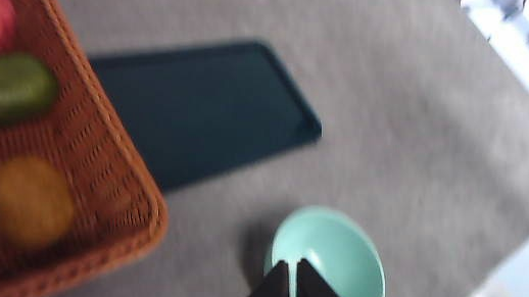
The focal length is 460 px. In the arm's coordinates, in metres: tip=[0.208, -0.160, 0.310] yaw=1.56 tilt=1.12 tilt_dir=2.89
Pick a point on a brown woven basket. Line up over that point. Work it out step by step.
Brown woven basket: pixel (121, 221)
Spot straight below the gripper: below the picture
Error right in the picture: about -0.036 m
Error up in the picture: about 0.146 m
Picture right, in the arm's axes = (cos(yaw), sin(yaw)) = (cos(1.56), sin(1.56)) = (0.011, 1.000)
Picture up, in the arm's axes = (-sin(yaw), cos(yaw)) = (-1.000, 0.011)
Move = error right * picture right + error up * picture up = -0.036 * (0.011, 1.000) + 0.146 * (-1.000, 0.011) = (-0.146, -0.034) m
Goal = tip + move = (0.208, -0.160) + (-0.146, -0.034) = (0.062, -0.194) m
Distance to move = sqrt((-0.146)^2 + (-0.034)^2) = 0.150 m
Lined up before the move (within 0.02 m)? 0.150 >= 0.02, so no
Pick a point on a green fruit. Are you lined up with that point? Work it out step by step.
Green fruit: pixel (10, 89)
Spot straight below the gripper: below the picture
Error right in the picture: about -0.140 m
Error up in the picture: about 0.214 m
Picture right, in the arm's axes = (cos(yaw), sin(yaw)) = (cos(1.56), sin(1.56)) = (0.011, 1.000)
Picture up, in the arm's axes = (-sin(yaw), cos(yaw)) = (-1.000, 0.011)
Move = error right * picture right + error up * picture up = -0.140 * (0.011, 1.000) + 0.214 * (-1.000, 0.011) = (-0.216, -0.138) m
Goal = tip + move = (0.208, -0.160) + (-0.216, -0.138) = (-0.008, -0.298) m
Distance to move = sqrt((-0.216)^2 + (-0.138)^2) = 0.256 m
Lined up (within 0.02 m)? 0.256 >= 0.02, so no
